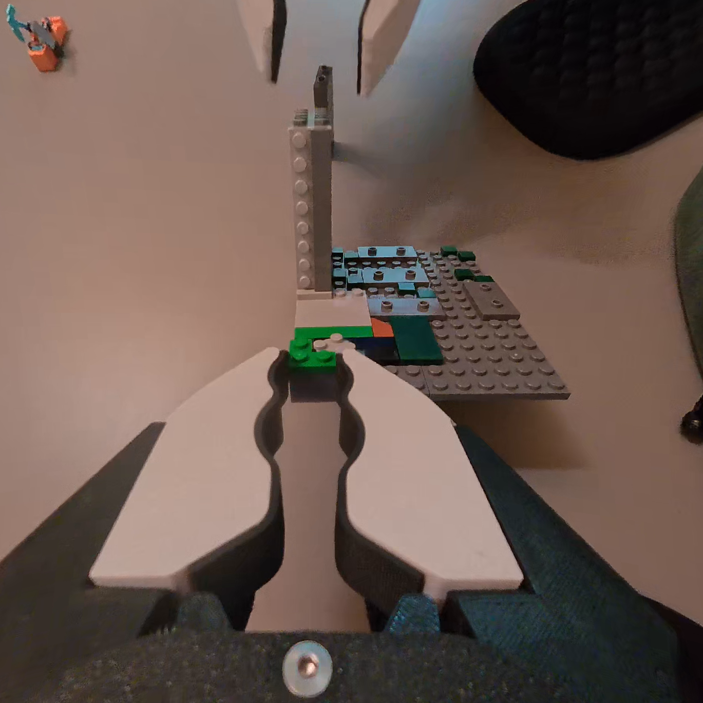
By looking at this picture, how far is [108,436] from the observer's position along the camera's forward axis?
0.209 m

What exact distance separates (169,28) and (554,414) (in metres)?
0.385

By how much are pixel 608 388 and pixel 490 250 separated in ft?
0.326

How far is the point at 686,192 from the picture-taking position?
26.3 cm

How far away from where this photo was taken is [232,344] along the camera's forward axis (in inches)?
9.13

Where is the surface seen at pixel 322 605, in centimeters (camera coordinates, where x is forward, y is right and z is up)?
(18.4, -1.5, -12.0)

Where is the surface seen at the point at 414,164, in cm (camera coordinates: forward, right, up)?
(28.2, 3.8, 11.8)

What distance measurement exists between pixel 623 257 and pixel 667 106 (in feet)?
0.324

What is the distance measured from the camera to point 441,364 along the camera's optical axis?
0.159 metres

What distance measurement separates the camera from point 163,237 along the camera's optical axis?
0.257 meters

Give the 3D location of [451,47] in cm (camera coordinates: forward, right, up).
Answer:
(32.1, 6.7, 21.3)

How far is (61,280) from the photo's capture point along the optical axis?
0.243m

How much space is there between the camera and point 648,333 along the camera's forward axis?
9.51 inches

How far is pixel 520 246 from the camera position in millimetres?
261

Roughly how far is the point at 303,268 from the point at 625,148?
0.755 ft

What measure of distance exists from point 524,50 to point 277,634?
352mm

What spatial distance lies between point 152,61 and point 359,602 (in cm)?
38.7

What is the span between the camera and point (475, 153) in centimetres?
28.6
